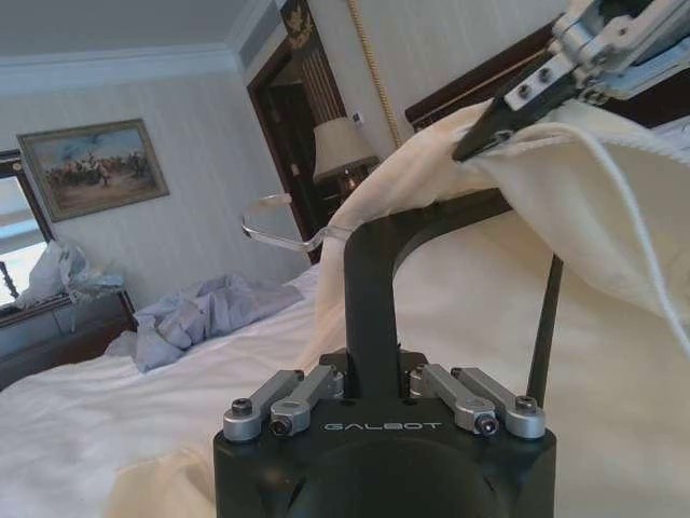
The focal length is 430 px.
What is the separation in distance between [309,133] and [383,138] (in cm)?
129.5

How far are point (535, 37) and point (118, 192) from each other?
281.0 centimetres

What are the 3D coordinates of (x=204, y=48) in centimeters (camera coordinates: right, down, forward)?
(-118.7, -180.0, 349.8)

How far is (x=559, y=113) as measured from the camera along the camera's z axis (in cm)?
19.9

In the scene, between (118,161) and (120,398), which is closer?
(120,398)

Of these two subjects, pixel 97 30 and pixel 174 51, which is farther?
pixel 174 51

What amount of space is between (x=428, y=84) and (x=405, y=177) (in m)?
2.222

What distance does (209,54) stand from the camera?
353.5 centimetres

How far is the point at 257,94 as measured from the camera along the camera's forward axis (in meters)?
3.595

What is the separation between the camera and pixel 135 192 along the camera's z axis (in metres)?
3.130

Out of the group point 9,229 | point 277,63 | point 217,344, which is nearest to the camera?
point 217,344

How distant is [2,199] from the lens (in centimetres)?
267.5

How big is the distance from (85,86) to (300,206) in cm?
179.5

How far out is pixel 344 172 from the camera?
2.599 metres

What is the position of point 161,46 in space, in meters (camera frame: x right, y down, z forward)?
(-1.449, -1.697, 3.278)

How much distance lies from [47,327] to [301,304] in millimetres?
2158

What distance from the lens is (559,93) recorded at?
18.2cm

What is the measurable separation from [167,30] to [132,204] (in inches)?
51.50

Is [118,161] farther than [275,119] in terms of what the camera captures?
No

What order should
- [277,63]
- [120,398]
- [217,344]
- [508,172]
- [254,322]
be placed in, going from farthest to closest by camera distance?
1. [277,63]
2. [254,322]
3. [217,344]
4. [120,398]
5. [508,172]

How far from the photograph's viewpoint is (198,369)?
2.138 ft

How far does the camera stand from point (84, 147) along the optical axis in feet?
9.750

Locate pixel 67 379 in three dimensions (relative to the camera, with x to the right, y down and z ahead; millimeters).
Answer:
(-705, 288, 1059)
